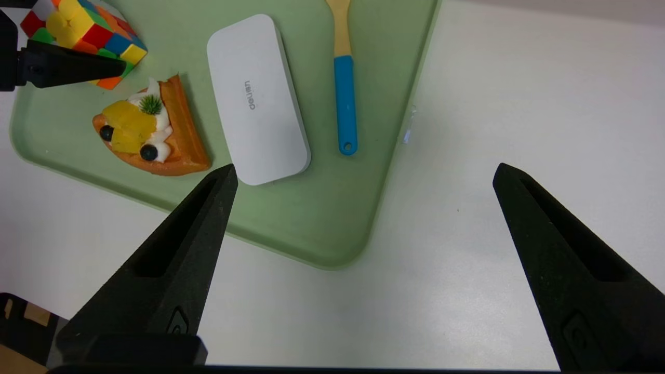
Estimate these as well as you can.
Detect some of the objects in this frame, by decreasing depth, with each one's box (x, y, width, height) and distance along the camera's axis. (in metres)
1. green tray: [10, 0, 430, 269], 0.278 m
2. colorful puzzle cube: [20, 0, 128, 89], 0.263 m
3. toy pizza slice: [92, 75, 119, 101], 0.261 m
4. blue handled wooden utensil: [326, 0, 32, 155], 0.259 m
5. white rectangular box: [207, 15, 104, 170], 0.256 m

